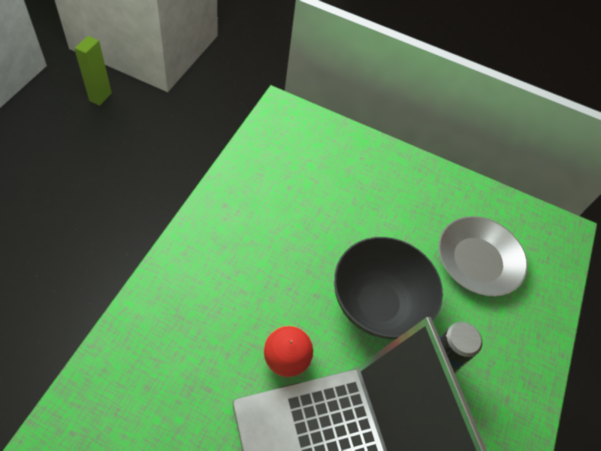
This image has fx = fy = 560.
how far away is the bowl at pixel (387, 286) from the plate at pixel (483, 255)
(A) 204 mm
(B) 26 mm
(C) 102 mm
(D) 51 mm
(A) 204 mm
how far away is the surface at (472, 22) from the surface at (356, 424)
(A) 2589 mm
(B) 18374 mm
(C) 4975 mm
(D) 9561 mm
(A) 2589 mm
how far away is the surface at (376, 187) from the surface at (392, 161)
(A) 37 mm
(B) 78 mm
(B) 78 mm
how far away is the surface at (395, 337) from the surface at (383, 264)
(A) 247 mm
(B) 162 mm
(B) 162 mm
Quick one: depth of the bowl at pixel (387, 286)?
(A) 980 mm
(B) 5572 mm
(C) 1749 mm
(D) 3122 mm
(A) 980 mm
